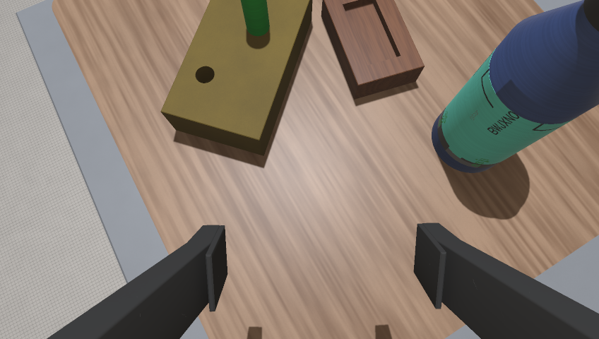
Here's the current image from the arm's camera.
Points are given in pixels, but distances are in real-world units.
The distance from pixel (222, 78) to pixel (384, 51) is 0.139 m.
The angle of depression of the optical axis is 74 degrees.
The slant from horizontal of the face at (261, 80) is 0 degrees.
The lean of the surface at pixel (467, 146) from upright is 0 degrees.
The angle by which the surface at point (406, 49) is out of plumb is 90 degrees.
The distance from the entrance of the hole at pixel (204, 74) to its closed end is 0.021 m.
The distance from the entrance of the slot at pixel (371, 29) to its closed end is 0.008 m.
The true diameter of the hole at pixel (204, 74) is 0.015 m.
